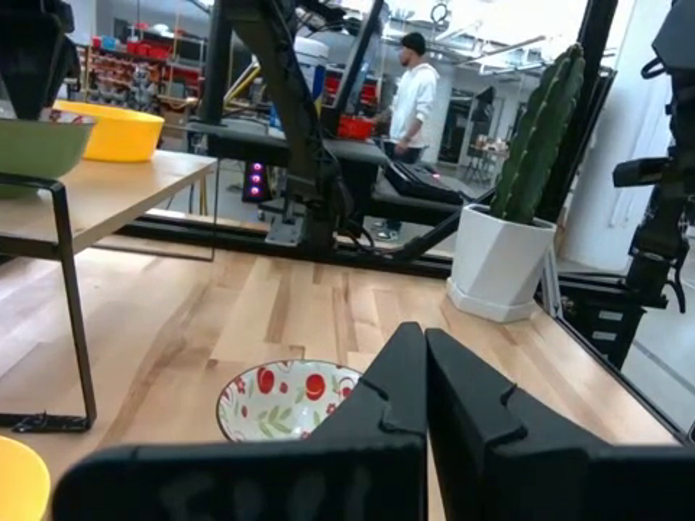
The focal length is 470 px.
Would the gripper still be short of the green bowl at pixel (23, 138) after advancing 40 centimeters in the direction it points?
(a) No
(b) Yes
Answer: a
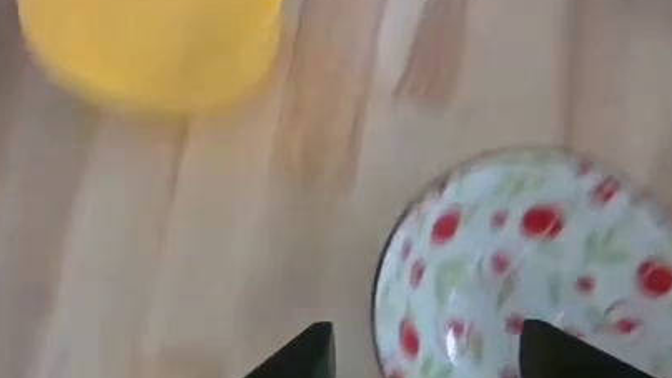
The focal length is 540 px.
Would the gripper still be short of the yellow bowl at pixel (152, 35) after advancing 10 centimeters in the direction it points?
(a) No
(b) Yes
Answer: b
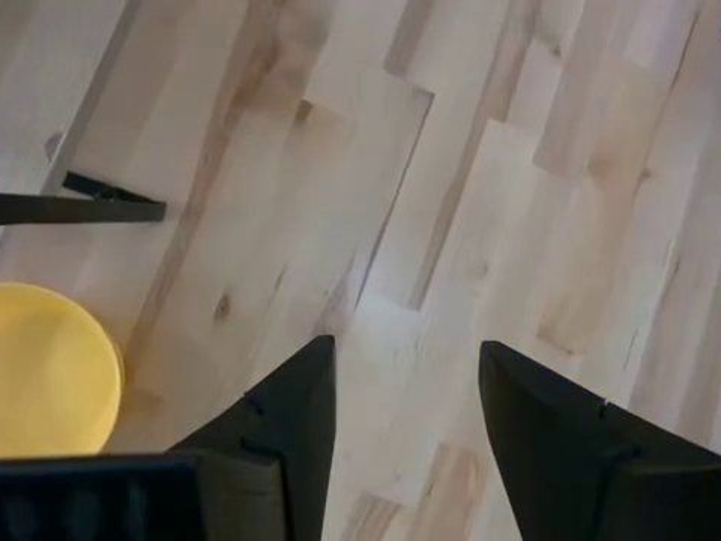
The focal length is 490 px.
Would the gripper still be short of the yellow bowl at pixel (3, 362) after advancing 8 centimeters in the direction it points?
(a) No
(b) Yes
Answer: b
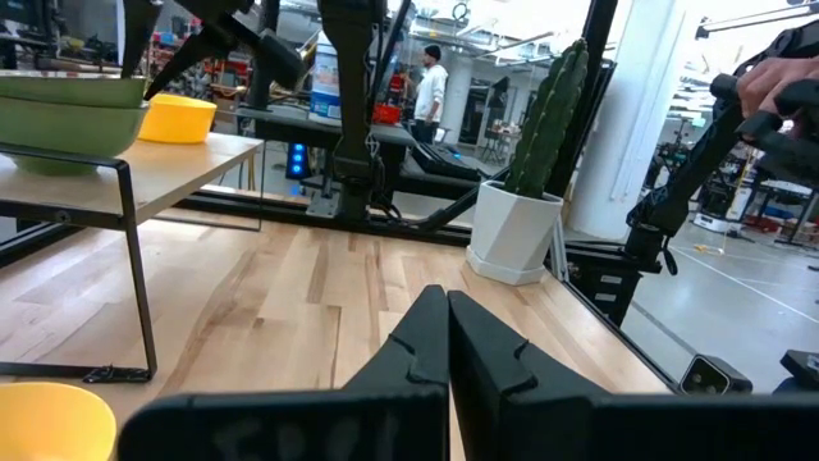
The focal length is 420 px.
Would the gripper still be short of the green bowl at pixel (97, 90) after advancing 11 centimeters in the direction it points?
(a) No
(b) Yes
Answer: b
